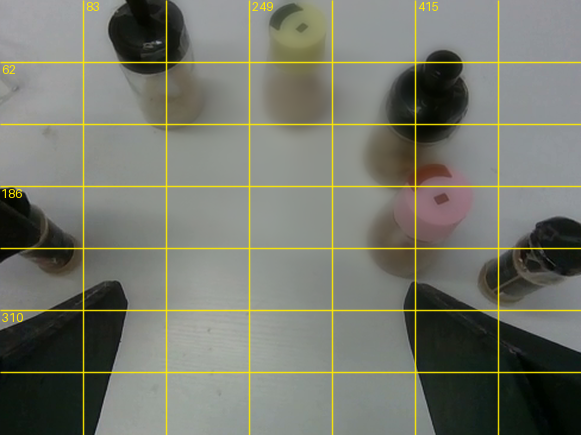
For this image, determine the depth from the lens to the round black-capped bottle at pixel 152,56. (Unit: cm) Close to 36.3 cm.
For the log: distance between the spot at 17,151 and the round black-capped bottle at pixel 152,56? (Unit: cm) I get 19.0 cm.
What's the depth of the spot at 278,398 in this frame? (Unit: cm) It's 37.0 cm away.
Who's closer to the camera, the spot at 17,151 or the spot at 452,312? The spot at 452,312, it seems.
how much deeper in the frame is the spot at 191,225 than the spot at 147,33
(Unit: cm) 6.0 cm behind.
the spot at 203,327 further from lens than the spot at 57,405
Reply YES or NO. YES
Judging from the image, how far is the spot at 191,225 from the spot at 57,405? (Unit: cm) Straight line: 32.6 cm.
